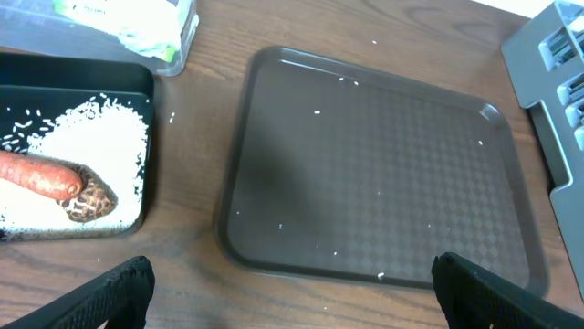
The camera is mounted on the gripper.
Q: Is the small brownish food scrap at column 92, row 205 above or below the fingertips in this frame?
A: above
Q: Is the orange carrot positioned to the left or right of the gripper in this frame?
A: left
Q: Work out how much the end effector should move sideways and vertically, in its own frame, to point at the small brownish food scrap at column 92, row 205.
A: left 18.3 cm, down 7.8 cm
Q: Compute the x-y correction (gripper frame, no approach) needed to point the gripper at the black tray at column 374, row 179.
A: right 10.1 cm, down 10.9 cm
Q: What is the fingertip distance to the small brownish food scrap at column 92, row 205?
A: approximately 25.0 cm
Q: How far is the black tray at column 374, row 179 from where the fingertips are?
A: approximately 29.8 cm
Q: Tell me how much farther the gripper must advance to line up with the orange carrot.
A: approximately 14.1 cm
